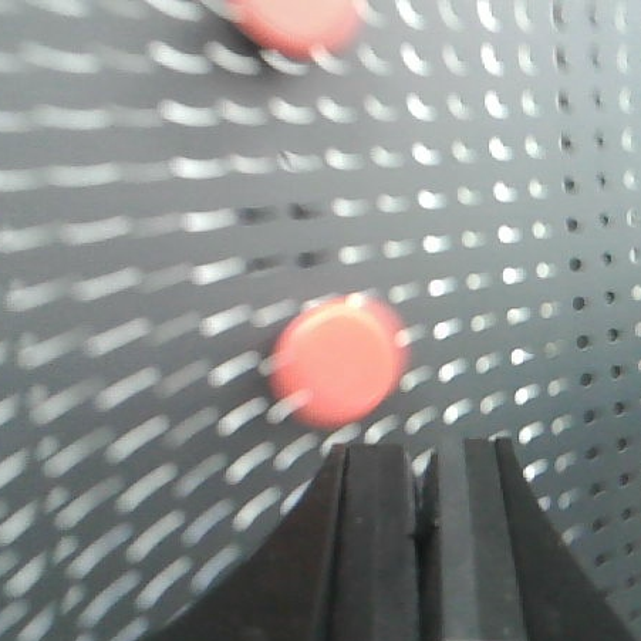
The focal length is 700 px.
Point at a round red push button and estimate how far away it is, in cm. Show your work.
Pixel: (338, 354)
Edges: (298, 317), (381, 401)
Size in the image = √((381 − 298)² + (401 − 317)²) = 118 px
Actual size ≈ 4.0 cm
Distance = focal length × actual size / size in the image = 700 × 4.0 / 118 = 23.7 cm
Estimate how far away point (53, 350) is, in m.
0.204
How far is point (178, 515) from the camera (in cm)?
22.3
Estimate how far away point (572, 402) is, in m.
0.296
